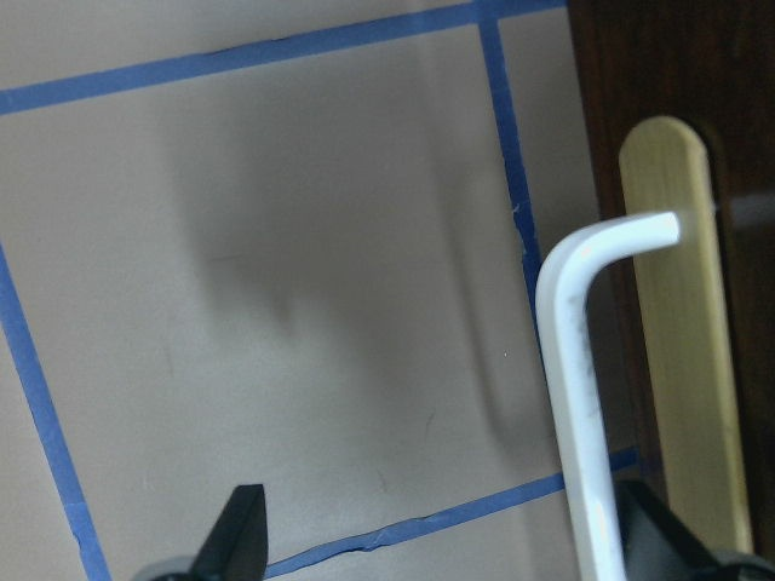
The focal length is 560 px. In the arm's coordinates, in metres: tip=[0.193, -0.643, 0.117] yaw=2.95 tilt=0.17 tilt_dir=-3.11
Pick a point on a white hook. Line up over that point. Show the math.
White hook: pixel (581, 400)
Going straight down, the gripper lands at: (378, 391)
Error right in the image: about 0.043 m
Error up in the image: about 0.026 m
Image right, in the arm's axes = (cos(yaw), sin(yaw)) = (cos(2.95), sin(2.95)) = (-0.982, 0.190)
Image up, in the arm's axes = (-sin(yaw), cos(yaw)) = (-0.190, -0.982)
Move = error right * image right + error up * image up = 0.043 * (-0.982, 0.190) + 0.026 * (-0.190, -0.982) = (-0.047, -0.017) m
Target = tip + move = (0.193, -0.643) + (-0.047, -0.017) = (0.146, -0.660) m
Distance to move = sqrt((-0.047)^2 + (-0.017)^2) = 0.050 m
Lined up to begin with (within 0.02 m)? 0.050 >= 0.02, so no
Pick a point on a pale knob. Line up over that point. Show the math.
Pale knob: pixel (572, 327)
Going straight down, the gripper lands at: (378, 391)
Error right in the image: about 0.040 m
Error up in the image: about 0.047 m
Image right, in the arm's axes = (cos(yaw), sin(yaw)) = (cos(2.95), sin(2.95)) = (-0.982, 0.190)
Image up, in the arm's axes = (-sin(yaw), cos(yaw)) = (-0.190, -0.982)
Move = error right * image right + error up * image up = 0.040 * (-0.982, 0.190) + 0.047 * (-0.190, -0.982) = (-0.048, -0.039) m
Target = tip + move = (0.193, -0.643) + (-0.048, -0.039) = (0.145, -0.682) m
Distance to move = sqrt((-0.048)^2 + (-0.039)^2) = 0.062 m
Lined up to begin with (within 0.02 m)? 0.062 >= 0.02, so no
